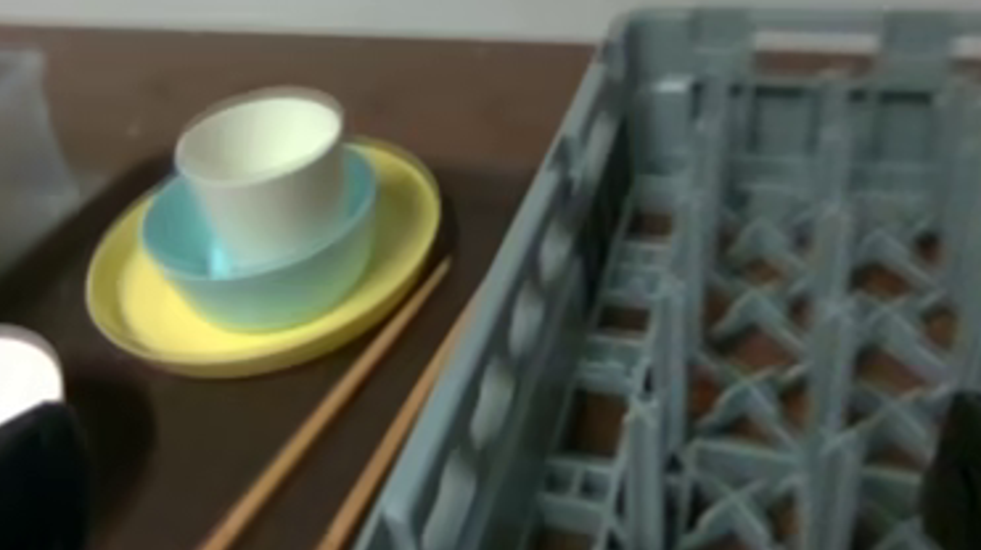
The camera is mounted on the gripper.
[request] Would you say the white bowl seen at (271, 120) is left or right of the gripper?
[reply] Left
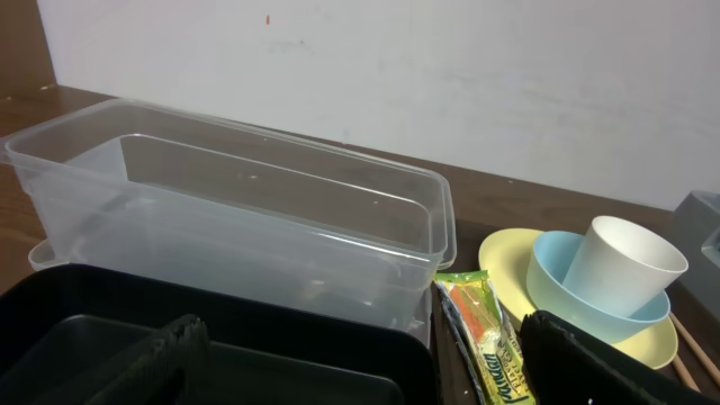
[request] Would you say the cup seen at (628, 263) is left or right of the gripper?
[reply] Right
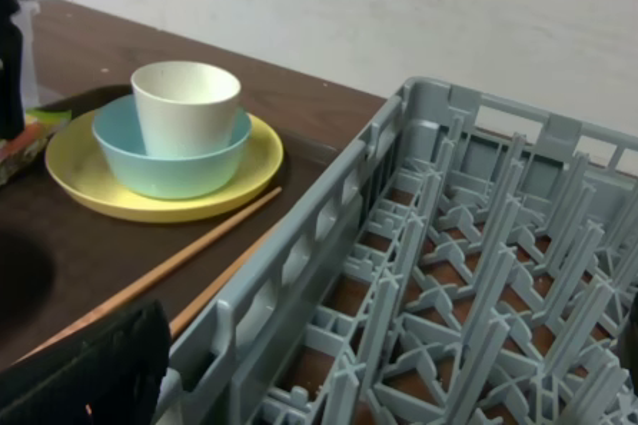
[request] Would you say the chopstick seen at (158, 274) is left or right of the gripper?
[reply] Left
